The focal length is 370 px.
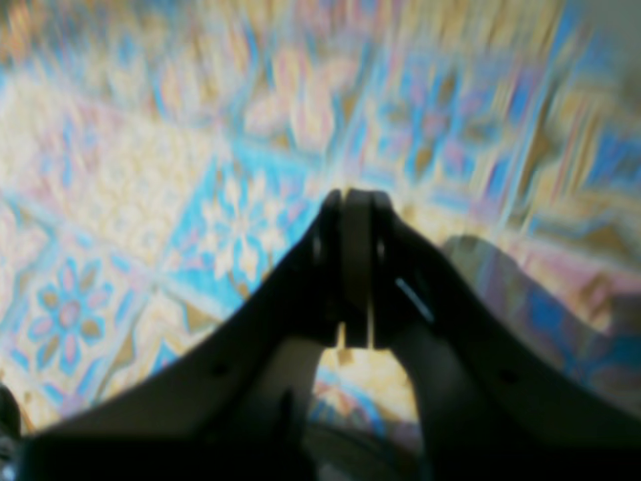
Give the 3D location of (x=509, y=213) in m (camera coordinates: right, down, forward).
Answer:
(0.086, -0.012, 0.158)

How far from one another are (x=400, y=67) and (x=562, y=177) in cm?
11.0

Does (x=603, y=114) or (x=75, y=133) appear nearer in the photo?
(x=603, y=114)

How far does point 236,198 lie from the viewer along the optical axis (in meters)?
0.227

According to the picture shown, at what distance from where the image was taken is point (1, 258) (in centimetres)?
29.7

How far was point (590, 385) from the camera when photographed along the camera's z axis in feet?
0.411

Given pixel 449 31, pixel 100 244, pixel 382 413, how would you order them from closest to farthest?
pixel 382 413, pixel 449 31, pixel 100 244

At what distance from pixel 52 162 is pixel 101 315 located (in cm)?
14.9

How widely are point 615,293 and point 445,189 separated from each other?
0.275 feet

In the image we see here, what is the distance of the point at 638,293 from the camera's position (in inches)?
5.03

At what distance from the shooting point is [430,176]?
18.0cm

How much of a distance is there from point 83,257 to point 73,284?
0.019 meters

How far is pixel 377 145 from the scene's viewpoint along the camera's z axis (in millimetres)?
199

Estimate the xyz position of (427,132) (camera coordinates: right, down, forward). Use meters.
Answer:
(0.057, -0.057, 0.189)

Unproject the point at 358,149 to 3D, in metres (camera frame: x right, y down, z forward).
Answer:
(0.022, -0.050, 0.203)

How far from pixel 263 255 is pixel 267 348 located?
0.142m

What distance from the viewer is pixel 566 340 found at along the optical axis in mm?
133

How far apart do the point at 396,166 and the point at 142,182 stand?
0.579 feet

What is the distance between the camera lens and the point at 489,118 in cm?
17.7

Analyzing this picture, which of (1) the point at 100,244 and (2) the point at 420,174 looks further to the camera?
(1) the point at 100,244

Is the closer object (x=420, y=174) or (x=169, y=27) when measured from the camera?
(x=420, y=174)

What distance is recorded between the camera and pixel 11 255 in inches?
11.53

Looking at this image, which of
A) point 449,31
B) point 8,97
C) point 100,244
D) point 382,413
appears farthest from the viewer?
point 8,97
